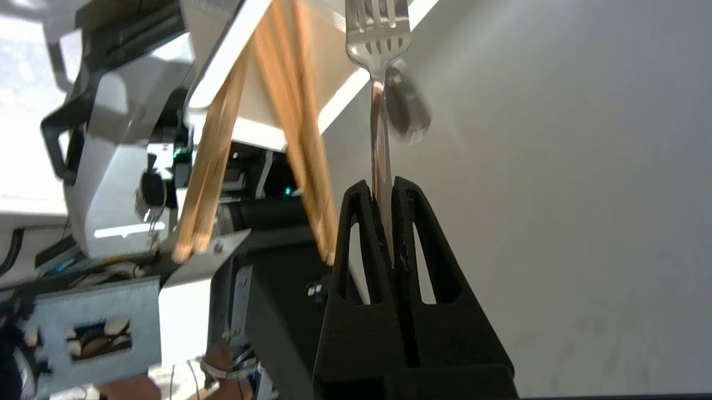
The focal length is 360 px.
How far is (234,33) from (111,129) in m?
0.510

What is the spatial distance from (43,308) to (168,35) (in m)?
0.358

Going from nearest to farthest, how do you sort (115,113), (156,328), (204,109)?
1. (204,109)
2. (156,328)
3. (115,113)

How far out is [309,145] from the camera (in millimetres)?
209

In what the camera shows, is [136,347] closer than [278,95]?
No

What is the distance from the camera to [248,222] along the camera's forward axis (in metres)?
0.485

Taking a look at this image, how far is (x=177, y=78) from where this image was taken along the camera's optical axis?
523 millimetres

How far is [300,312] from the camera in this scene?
1.247 ft

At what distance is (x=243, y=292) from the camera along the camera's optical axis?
1.409 feet

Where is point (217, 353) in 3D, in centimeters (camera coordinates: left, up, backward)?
(18.0, -19.2, -46.7)

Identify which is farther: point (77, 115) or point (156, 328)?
point (77, 115)

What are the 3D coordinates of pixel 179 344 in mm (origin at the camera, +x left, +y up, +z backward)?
(203, -161, -415)

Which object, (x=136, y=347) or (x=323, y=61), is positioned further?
(x=136, y=347)

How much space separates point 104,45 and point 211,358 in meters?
0.460

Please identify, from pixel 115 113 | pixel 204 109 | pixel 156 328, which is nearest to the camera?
pixel 204 109

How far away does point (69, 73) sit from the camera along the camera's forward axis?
2.272 feet

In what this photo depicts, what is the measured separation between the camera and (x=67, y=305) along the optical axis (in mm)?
331

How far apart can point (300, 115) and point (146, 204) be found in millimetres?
296

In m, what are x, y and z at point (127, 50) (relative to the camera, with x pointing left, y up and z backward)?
(0.312, 0.211, -0.491)

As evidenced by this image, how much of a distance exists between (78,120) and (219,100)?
1.665ft

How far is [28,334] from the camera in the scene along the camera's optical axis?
32.6 cm

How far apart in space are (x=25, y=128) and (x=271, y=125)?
2.715ft

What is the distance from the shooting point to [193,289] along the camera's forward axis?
15.04 inches
